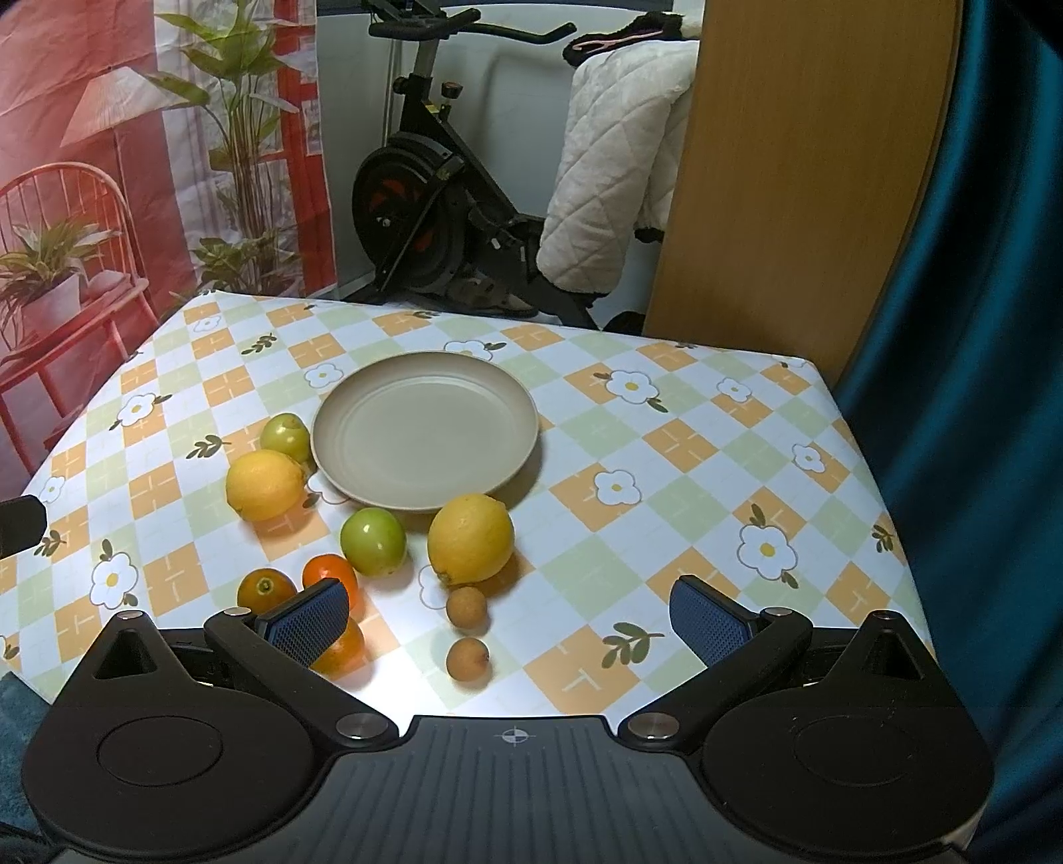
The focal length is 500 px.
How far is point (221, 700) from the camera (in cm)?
5.6
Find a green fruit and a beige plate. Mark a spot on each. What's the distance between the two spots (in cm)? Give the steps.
Green fruit: pixel (371, 538), depth ≈ 32.7 cm
Beige plate: pixel (418, 430), depth ≈ 44.5 cm
Gap in the image plane ≈ 8.2 cm
Depth gap = 44.5 − 32.7 = 11.8 cm
Distance = √(gap in the image plane² + depth gap²) = √(8.2² + 11.8²) = 14.4 cm
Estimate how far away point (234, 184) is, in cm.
85.0
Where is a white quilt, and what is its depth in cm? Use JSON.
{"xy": [629, 106], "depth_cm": 62.9}
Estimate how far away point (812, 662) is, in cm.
7.6
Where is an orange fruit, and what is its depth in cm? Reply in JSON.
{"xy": [337, 562], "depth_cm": 31.9}
